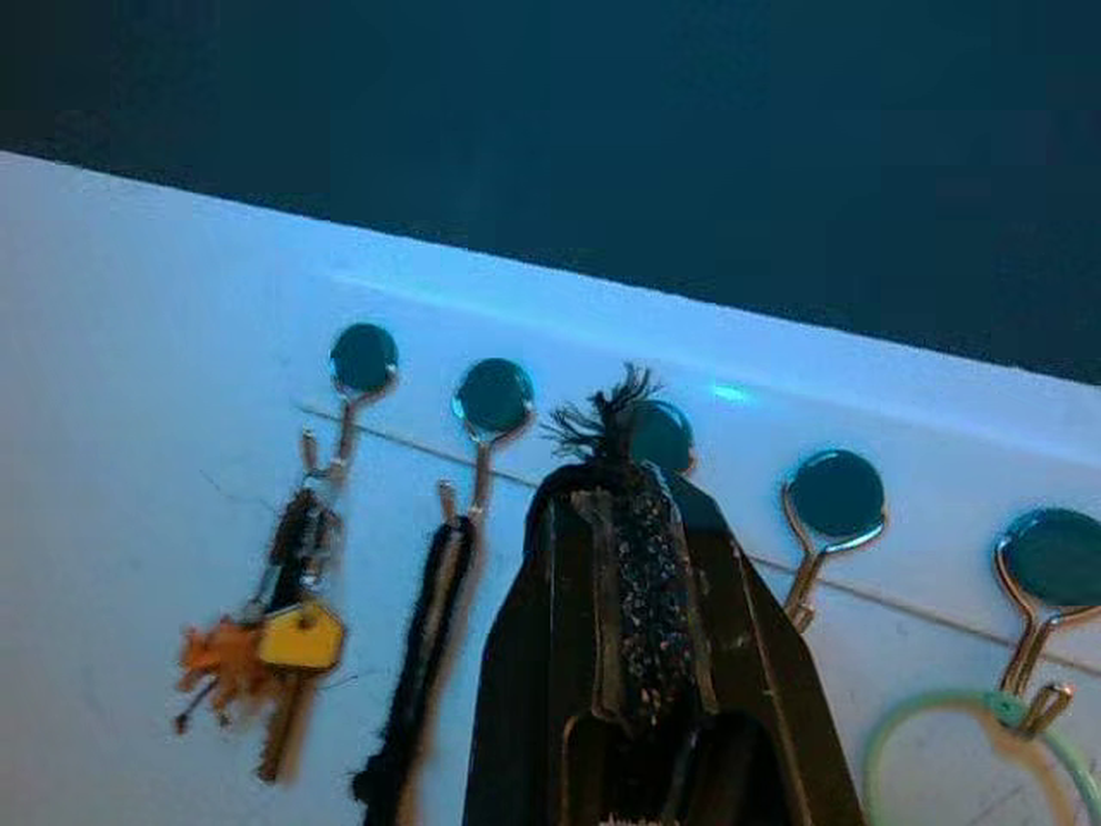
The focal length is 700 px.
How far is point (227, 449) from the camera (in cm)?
20.4
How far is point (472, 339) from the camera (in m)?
0.175
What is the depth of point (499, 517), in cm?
16.0
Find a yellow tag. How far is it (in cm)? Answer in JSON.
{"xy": [296, 637], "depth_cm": 17.0}
